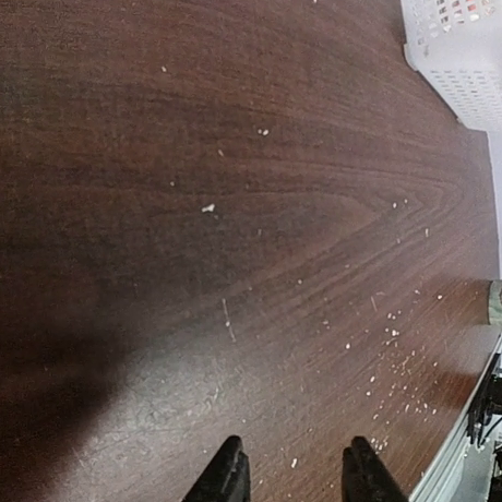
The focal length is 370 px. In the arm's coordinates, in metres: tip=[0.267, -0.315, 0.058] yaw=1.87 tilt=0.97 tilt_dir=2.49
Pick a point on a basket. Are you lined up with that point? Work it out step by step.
Basket: pixel (466, 47)
Spot straight below the gripper: (192, 411)
Error right in the image ≈ 0.190 m
Error up in the image ≈ 0.241 m
Image right, in the arm's axes = (cos(yaw), sin(yaw)) = (cos(1.87), sin(1.87)) = (-0.295, 0.956)
Image up, in the arm's axes = (-sin(yaw), cos(yaw)) = (-0.956, -0.295)
Move = error right · image right + error up · image up = 0.190 · (-0.295, 0.956) + 0.241 · (-0.956, -0.295) = (-0.286, 0.111) m
Target = tip + move = (0.267, -0.315) + (-0.286, 0.111) = (-0.019, -0.204) m
Length of the move = √((-0.286)² + 0.111²) = 0.307 m
Lined up (within 0.02 m)? 0.307 ≥ 0.02, so no
